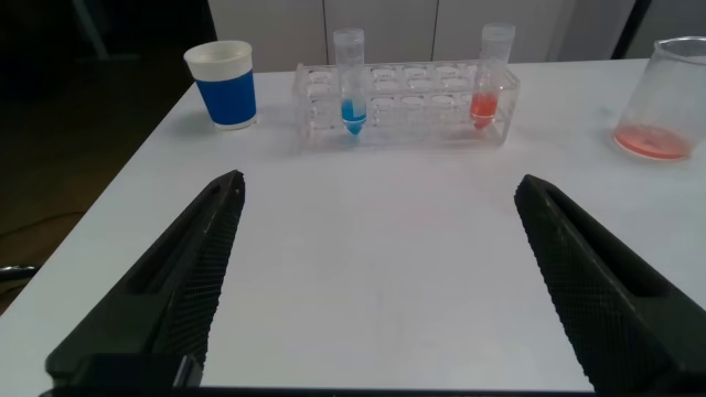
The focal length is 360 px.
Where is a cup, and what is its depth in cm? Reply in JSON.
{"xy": [228, 89], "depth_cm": 42.4}
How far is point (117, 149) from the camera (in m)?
1.873
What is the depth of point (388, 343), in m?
0.241
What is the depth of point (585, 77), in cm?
54.2
